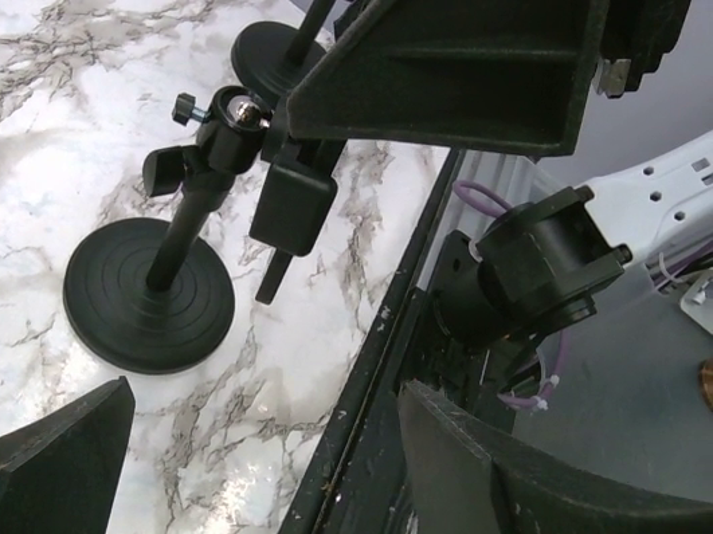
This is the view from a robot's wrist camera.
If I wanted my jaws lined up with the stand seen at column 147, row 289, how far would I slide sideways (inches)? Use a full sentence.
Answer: The TCP must translate sideways to align with the stand seen at column 147, row 289, by 3.3 inches to the left.
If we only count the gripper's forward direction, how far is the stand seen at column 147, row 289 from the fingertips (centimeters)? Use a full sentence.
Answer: The stand seen at column 147, row 289 lies ahead of the gripper tips, along the gripper axis, by 15.3 centimeters.
